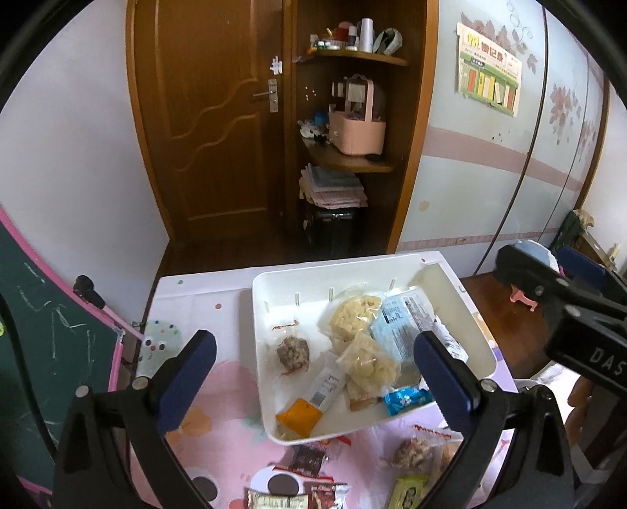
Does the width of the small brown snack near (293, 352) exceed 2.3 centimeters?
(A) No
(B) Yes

(B) Yes

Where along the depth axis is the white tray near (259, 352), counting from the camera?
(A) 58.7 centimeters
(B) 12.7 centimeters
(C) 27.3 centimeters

(C) 27.3 centimeters

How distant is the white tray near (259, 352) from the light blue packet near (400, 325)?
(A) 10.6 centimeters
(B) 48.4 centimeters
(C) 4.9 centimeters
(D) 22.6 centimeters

(D) 22.6 centimeters

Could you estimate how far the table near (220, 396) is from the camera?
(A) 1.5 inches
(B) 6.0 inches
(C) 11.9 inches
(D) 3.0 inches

(C) 11.9 inches

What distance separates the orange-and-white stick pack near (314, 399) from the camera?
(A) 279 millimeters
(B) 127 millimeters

(A) 279 millimeters

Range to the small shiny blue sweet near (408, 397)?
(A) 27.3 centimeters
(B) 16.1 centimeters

(A) 27.3 centimeters

